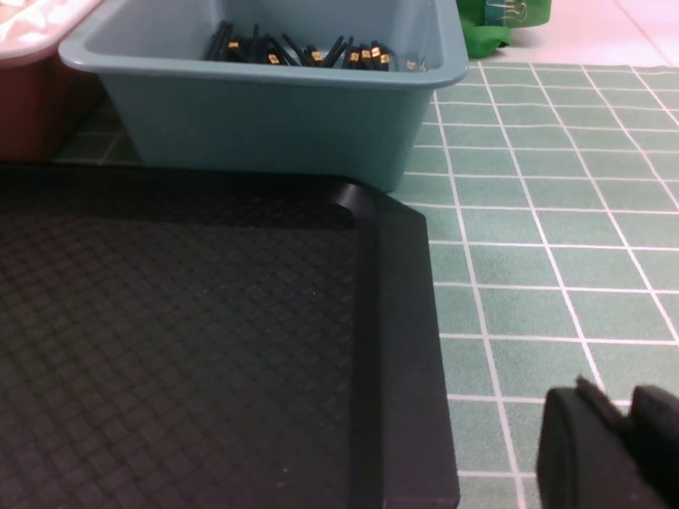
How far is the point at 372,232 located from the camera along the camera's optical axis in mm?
362

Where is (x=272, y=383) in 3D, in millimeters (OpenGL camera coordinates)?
(-30, -58, -287)

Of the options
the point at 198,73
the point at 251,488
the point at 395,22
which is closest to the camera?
the point at 251,488

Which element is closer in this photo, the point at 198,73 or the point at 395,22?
the point at 198,73

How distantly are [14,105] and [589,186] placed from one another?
1.229 ft

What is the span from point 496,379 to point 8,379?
217mm

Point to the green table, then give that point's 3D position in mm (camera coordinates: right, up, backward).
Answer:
(612,269), at (159, -9, -368)

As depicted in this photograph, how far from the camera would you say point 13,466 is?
251 mm

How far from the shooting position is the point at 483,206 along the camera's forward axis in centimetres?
42.2

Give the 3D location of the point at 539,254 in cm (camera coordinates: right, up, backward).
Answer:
(12.0, 0.0, -37.9)

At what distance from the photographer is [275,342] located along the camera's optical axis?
307 mm

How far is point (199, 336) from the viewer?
310mm

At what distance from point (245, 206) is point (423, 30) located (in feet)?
0.73

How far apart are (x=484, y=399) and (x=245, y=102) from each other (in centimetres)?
21.1

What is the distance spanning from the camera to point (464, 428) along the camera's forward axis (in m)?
0.27

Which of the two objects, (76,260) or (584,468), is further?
(76,260)

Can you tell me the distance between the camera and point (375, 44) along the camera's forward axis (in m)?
0.59

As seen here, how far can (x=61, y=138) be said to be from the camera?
45.2 cm
